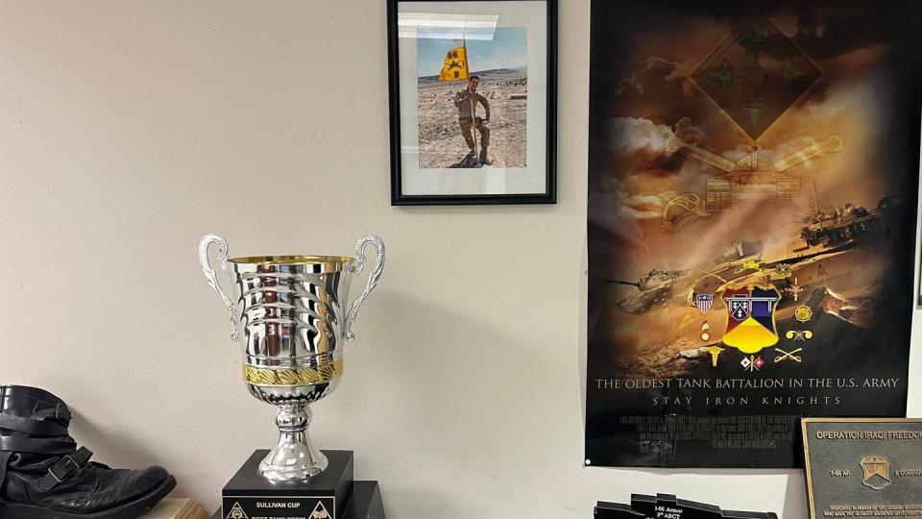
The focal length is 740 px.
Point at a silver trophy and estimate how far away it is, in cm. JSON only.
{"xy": [291, 336], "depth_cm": 119.5}
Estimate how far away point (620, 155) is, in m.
1.360
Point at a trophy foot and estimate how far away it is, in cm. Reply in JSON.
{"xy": [293, 448], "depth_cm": 125.2}
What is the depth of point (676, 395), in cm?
140.2
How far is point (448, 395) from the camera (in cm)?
140.4
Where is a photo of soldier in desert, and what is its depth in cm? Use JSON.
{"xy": [473, 101], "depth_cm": 134.7}
